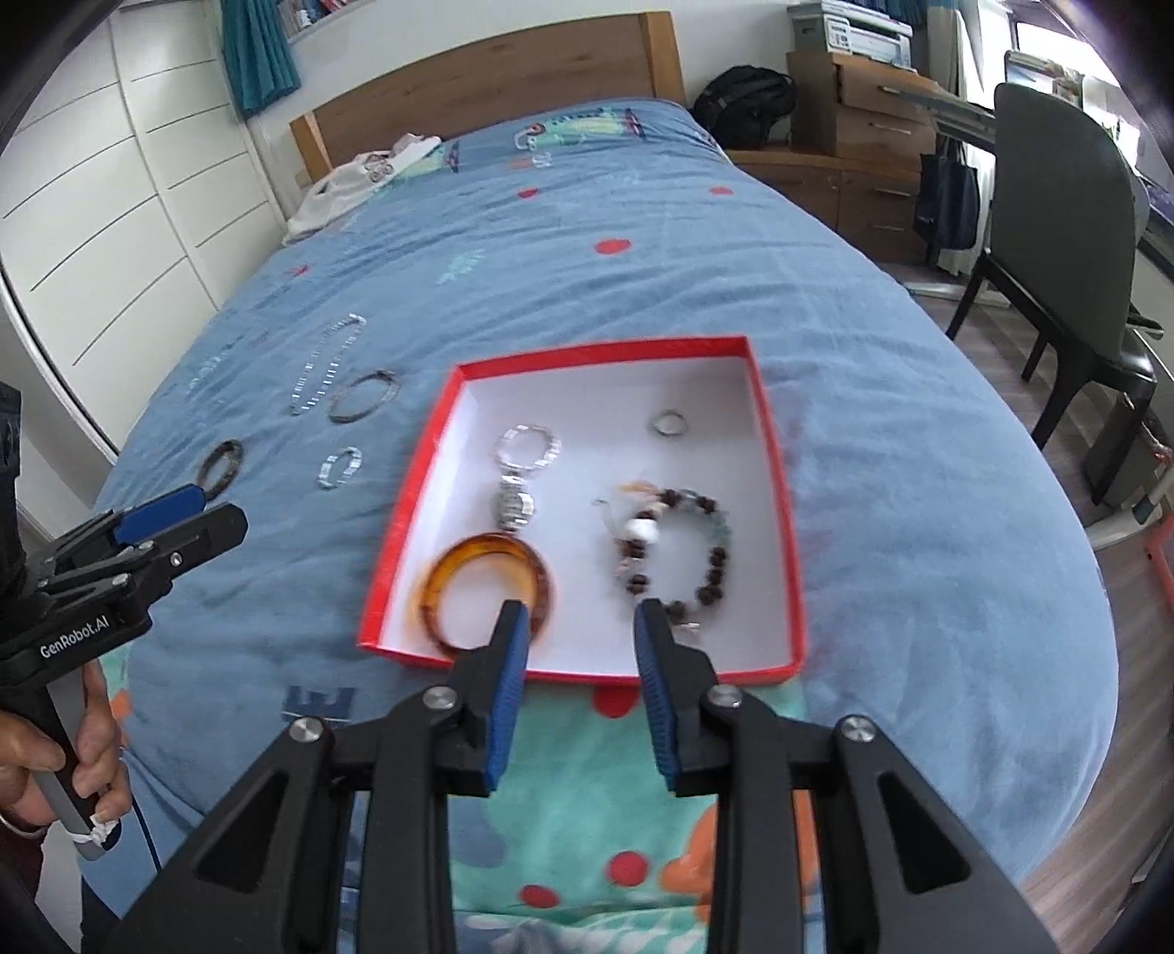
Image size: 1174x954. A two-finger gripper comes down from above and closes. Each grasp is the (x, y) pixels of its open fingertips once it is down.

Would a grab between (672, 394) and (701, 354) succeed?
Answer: Yes

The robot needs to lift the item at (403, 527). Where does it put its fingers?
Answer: [[390, 512], [472, 485]]

